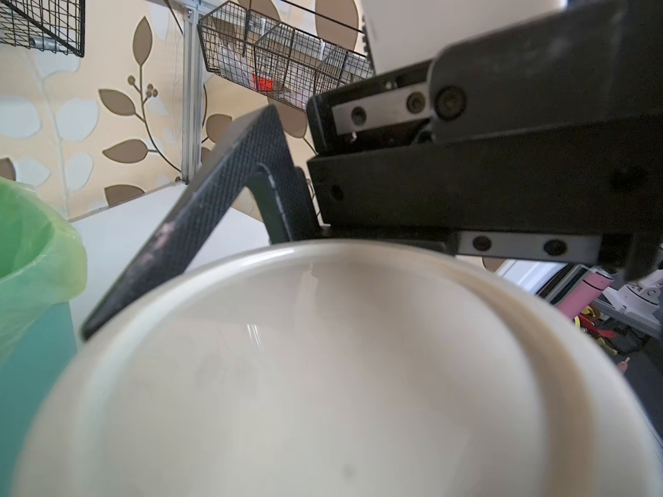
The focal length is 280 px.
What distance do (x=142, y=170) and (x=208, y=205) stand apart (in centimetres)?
77.3

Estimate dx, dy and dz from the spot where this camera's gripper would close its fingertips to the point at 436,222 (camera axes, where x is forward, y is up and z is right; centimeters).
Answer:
(0.2, 5.9, 3.6)

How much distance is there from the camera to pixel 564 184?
7.4 cm

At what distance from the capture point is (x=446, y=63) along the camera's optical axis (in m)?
0.069

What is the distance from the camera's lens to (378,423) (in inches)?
2.38

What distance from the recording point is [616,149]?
66 millimetres

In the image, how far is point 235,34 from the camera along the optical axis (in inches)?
21.75

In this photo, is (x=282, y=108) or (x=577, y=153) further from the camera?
(x=282, y=108)

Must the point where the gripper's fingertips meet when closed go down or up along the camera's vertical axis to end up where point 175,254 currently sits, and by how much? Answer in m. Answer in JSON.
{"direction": "up", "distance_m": 0.049}

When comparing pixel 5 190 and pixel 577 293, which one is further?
pixel 577 293

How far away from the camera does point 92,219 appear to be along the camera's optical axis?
0.579m

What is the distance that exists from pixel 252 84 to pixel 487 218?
59.7 centimetres

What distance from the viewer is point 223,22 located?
57.2 cm

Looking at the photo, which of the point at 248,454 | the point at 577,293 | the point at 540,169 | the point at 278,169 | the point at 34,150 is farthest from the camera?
the point at 577,293

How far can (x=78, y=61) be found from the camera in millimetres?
489

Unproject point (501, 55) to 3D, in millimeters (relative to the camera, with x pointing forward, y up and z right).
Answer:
(64, 42, 39)

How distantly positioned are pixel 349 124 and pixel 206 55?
60.5 centimetres

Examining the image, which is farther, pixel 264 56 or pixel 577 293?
pixel 577 293

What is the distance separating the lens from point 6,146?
0.444m

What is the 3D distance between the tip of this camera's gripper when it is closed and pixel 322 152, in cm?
8.9

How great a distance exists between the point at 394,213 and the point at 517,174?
0.130 feet

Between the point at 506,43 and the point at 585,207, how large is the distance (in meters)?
0.046

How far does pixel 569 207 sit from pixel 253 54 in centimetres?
60.2

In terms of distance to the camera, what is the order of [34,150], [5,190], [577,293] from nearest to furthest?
1. [5,190]
2. [34,150]
3. [577,293]

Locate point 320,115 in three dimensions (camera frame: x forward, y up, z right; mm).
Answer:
(107, 48, -4)

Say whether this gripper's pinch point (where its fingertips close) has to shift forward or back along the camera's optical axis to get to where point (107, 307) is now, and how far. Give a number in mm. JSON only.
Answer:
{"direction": "back", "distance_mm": 32}

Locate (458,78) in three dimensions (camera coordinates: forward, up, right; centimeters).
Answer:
(6.9, 4.0, 3.2)
